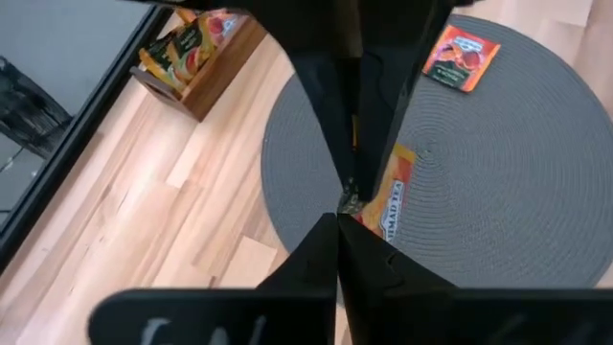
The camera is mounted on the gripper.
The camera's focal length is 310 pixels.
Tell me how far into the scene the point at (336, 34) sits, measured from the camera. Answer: 9.5 centimeters
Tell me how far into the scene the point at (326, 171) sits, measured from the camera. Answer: 34.4 centimeters
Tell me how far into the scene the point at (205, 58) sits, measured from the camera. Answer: 36.1 centimeters
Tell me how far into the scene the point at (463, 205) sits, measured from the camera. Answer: 31.4 centimeters
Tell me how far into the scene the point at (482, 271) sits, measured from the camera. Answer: 29.1 centimeters
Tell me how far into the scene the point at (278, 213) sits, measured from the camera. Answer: 33.7 centimeters
